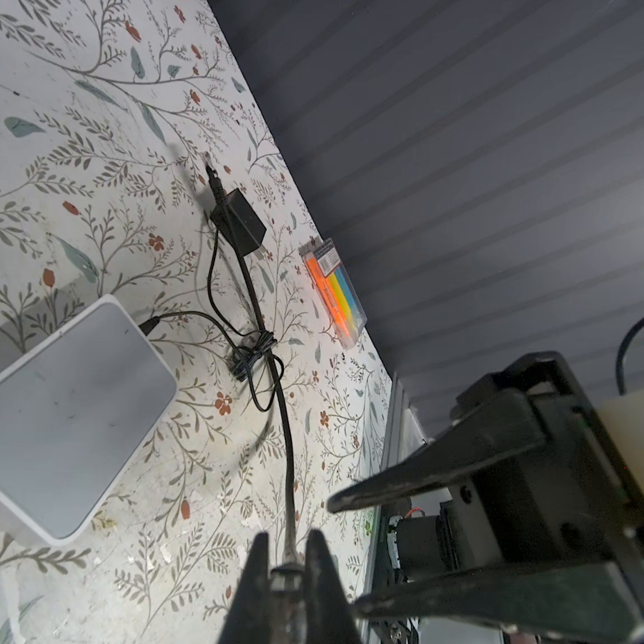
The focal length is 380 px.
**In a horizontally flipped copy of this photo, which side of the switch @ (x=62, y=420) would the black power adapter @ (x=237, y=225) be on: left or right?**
Left

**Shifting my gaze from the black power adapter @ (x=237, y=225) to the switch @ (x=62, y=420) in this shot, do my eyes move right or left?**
Left

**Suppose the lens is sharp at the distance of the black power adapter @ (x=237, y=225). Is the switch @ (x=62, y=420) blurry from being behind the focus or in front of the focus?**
In front of the focus

